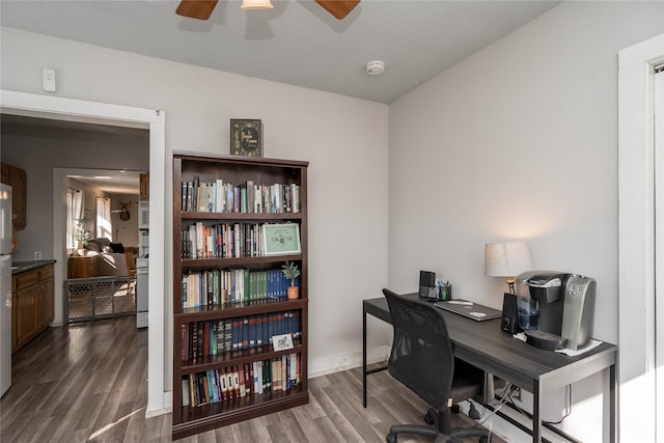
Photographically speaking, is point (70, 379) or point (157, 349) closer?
point (157, 349)

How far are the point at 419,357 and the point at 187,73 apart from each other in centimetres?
251

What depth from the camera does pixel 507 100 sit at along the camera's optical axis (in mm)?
1971

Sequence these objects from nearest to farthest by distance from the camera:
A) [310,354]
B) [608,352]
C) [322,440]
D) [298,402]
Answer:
1. [608,352]
2. [322,440]
3. [298,402]
4. [310,354]

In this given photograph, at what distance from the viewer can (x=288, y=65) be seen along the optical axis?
2.36m

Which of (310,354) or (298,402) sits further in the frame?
(310,354)

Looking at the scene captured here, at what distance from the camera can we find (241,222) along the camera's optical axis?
241cm

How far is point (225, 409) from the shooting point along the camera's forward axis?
2.13 m

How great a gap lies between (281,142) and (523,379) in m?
2.25

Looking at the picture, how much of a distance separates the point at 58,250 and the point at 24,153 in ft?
4.23

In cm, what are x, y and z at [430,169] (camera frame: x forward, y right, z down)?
(259, 82, -43)

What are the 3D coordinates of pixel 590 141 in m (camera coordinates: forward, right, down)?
(1.57, 1.30, -0.40)

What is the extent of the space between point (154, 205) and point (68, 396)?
166cm

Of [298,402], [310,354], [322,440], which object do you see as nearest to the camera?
[322,440]

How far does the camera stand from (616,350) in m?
1.45

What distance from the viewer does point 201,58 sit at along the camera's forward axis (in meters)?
2.25

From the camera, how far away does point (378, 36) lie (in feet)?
6.48

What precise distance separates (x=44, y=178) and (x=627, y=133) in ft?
18.7

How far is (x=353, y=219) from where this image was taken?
2.93 metres

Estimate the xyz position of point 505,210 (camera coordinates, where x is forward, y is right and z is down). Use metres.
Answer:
(1.99, 1.11, -0.07)

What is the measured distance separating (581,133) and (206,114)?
7.92 feet

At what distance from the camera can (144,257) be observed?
418cm
